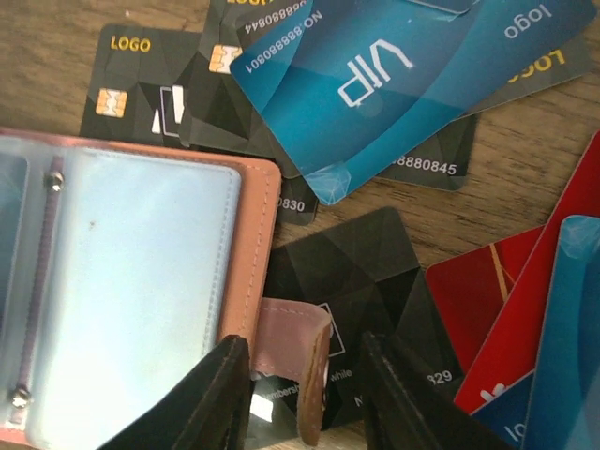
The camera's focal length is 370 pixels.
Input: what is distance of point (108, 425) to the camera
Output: 0.108 metres
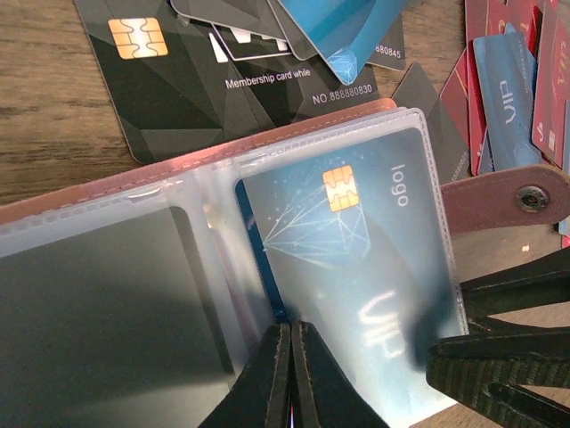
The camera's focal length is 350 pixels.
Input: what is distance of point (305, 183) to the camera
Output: 0.088 metres
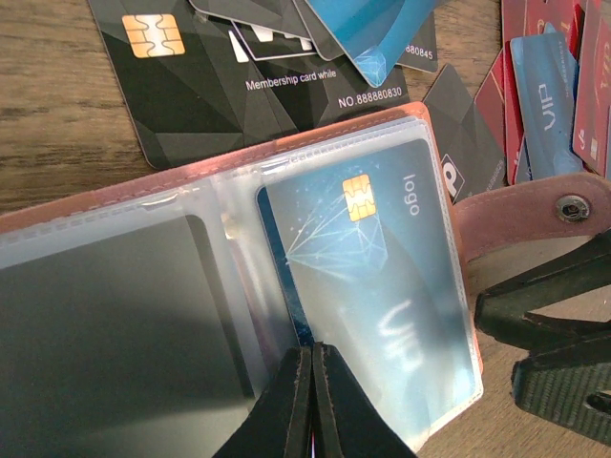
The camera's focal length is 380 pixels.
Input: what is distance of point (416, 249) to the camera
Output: 0.108 metres
